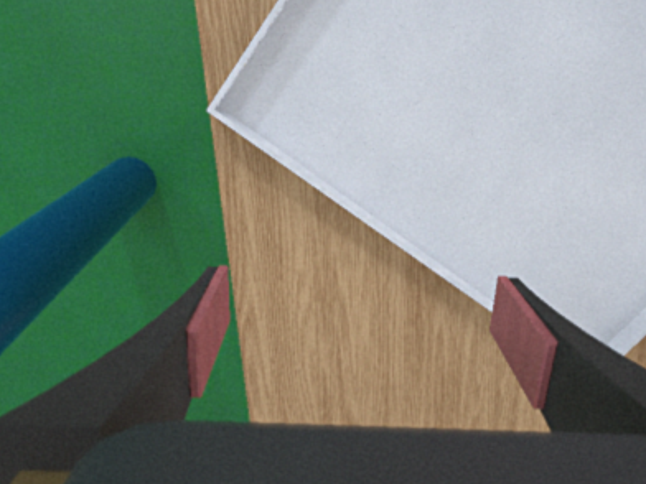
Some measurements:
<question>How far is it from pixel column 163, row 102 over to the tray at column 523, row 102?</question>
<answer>75.4 cm.</answer>
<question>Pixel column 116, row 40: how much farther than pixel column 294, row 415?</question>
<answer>50.9 cm.</answer>
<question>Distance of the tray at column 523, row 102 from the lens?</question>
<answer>29.6 cm.</answer>
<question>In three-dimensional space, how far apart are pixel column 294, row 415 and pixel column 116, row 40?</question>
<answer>75.5 cm.</answer>
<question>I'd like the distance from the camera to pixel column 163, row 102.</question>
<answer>92.3 cm.</answer>
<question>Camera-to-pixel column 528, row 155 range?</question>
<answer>30.7 cm.</answer>
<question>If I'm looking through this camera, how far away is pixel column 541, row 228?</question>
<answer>32.4 cm.</answer>
